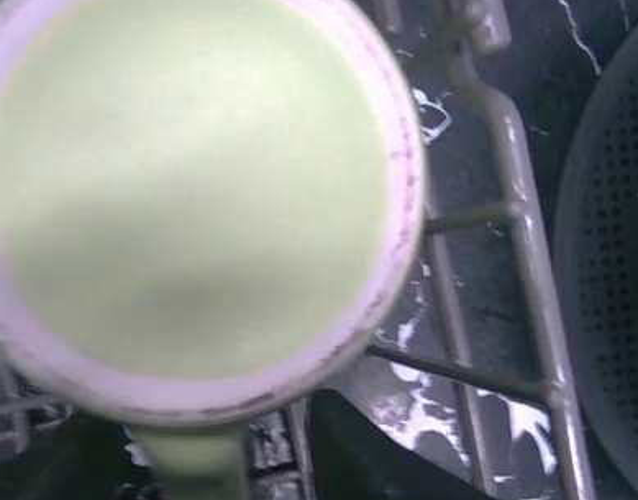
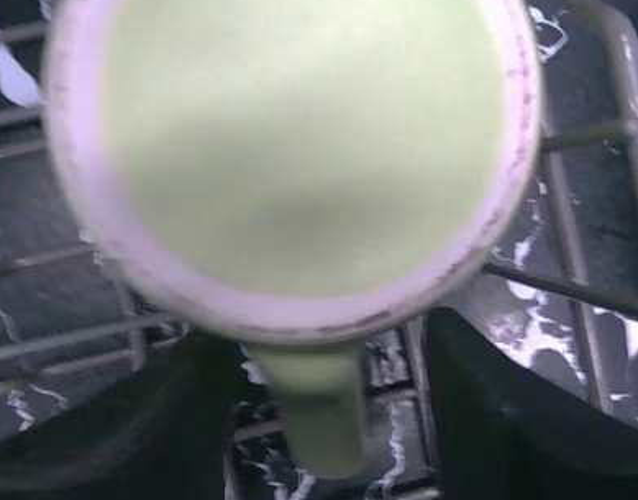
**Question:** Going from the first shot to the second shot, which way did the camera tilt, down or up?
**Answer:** down

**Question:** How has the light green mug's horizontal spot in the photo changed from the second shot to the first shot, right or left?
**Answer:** left

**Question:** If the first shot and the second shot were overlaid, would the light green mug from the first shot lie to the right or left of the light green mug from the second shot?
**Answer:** left

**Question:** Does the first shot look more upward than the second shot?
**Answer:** yes

